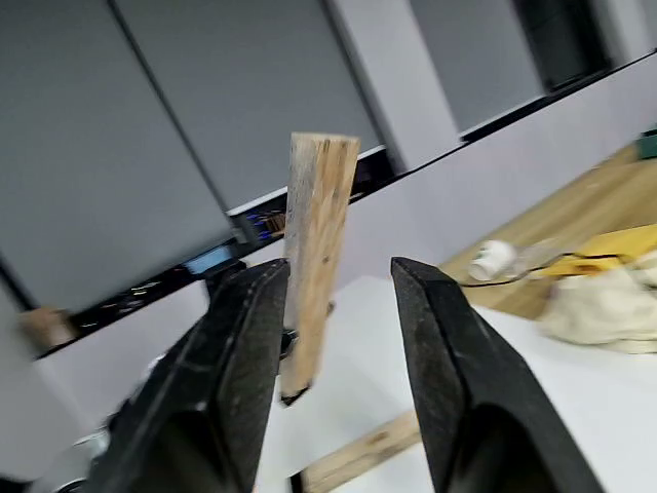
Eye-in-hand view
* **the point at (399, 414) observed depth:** 46 centimeters
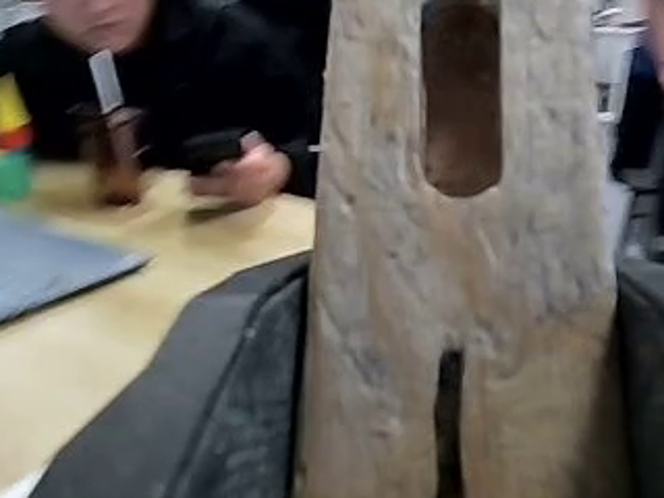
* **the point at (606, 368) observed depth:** 7 centimeters
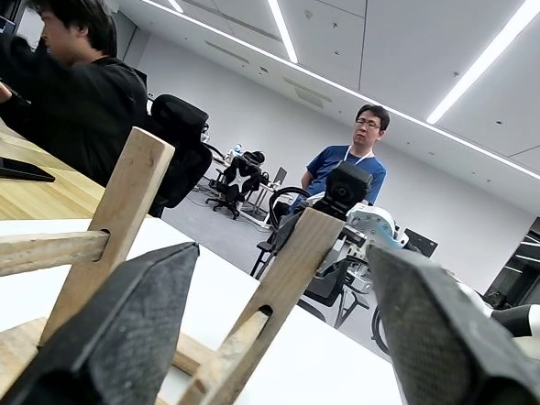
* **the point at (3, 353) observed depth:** 22 centimeters
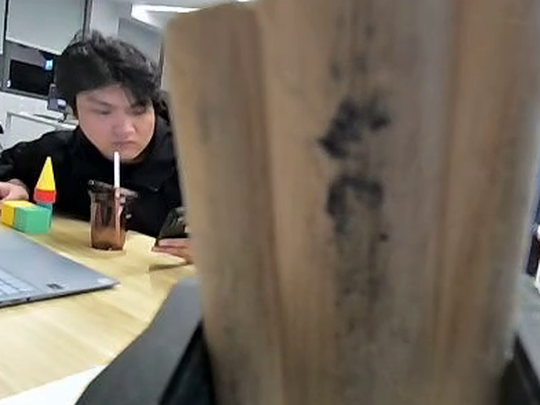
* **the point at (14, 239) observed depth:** 83 centimeters
